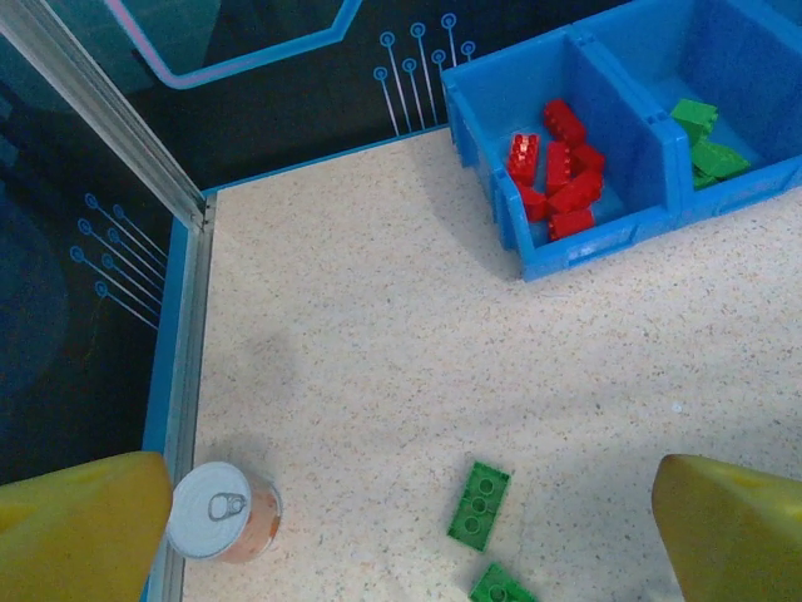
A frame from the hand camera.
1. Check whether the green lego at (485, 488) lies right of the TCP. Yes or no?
Yes
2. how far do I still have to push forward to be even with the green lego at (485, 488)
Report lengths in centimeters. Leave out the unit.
22
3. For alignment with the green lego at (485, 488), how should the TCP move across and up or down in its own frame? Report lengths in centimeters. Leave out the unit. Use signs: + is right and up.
6, -25
